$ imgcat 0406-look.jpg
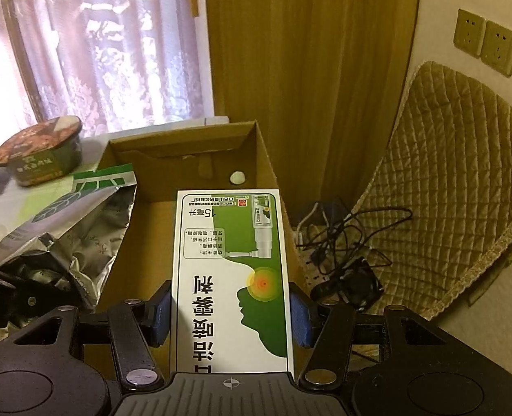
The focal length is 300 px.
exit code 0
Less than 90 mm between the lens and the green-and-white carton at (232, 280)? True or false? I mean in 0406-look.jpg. false
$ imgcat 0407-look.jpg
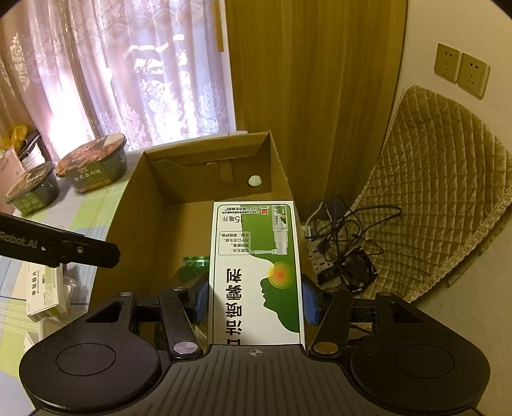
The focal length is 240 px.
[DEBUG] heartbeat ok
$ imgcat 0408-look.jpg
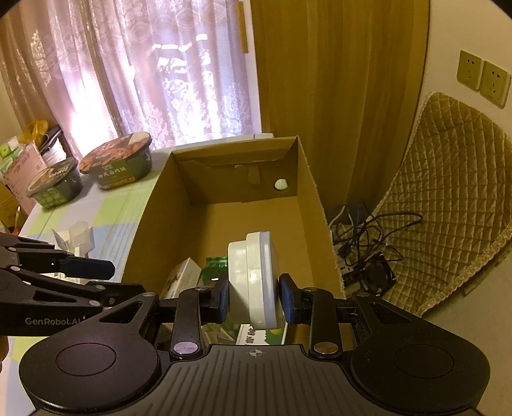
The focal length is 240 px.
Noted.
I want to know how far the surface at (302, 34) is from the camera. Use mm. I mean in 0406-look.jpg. 577
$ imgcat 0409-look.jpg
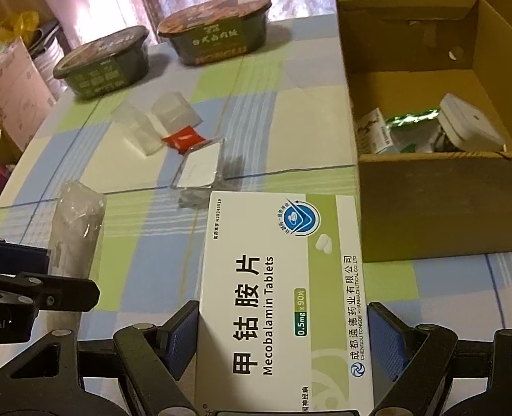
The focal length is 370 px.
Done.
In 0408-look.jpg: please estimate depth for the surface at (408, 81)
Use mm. 503
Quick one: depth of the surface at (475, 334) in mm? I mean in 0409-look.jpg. 255
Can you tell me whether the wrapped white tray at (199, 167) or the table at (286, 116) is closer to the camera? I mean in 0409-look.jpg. wrapped white tray
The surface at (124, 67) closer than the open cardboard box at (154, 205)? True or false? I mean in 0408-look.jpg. false
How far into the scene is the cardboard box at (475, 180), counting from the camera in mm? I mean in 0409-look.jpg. 233
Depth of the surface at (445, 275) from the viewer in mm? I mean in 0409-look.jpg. 296
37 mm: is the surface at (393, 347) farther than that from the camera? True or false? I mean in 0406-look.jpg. true
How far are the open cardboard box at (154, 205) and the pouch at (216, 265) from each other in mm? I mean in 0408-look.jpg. 128
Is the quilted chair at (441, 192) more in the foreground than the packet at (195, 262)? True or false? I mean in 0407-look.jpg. false
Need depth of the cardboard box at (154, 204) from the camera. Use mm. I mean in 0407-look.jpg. 381
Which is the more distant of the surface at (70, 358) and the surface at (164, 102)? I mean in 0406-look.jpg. surface at (164, 102)
